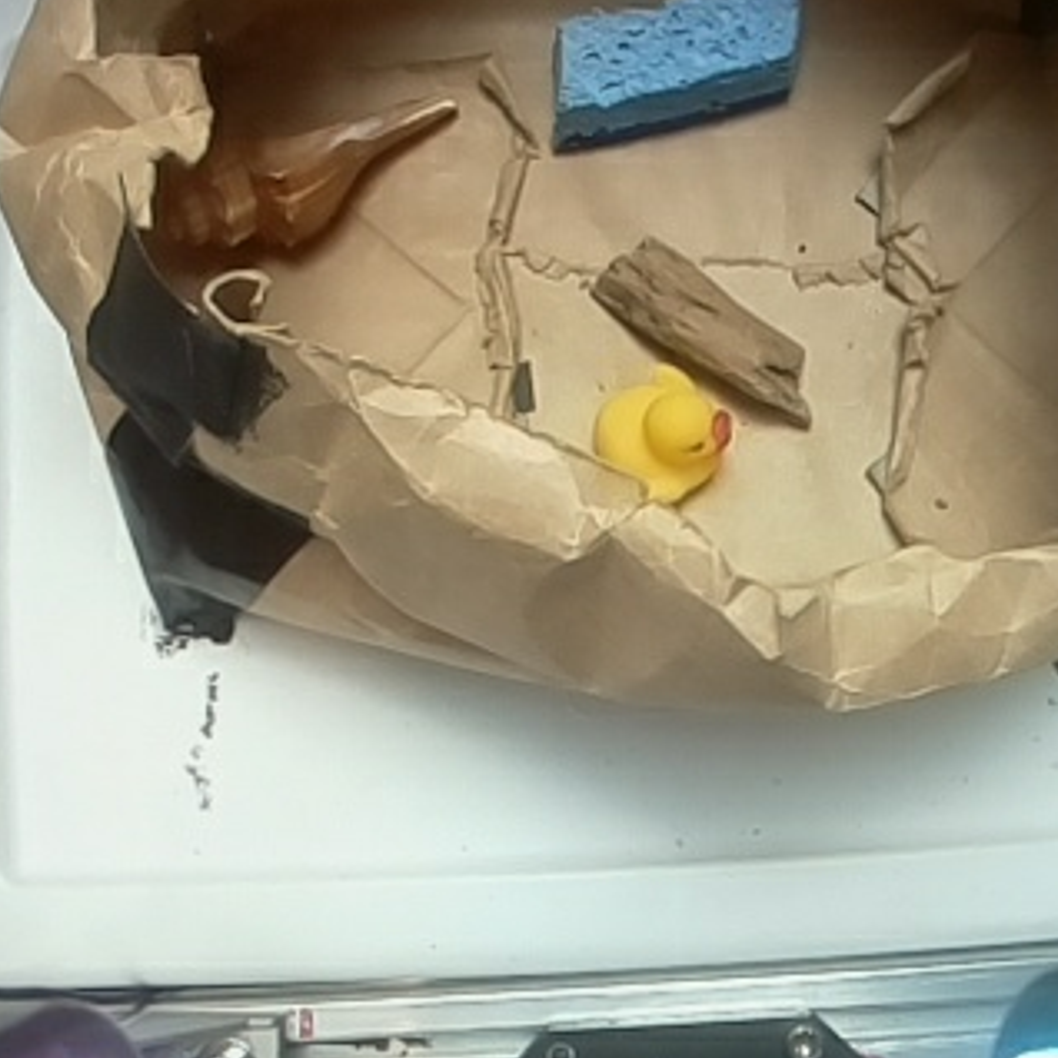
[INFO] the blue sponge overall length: 6.6 cm.
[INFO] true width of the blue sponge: 3.2 cm.
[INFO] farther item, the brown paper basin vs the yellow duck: The yellow duck.
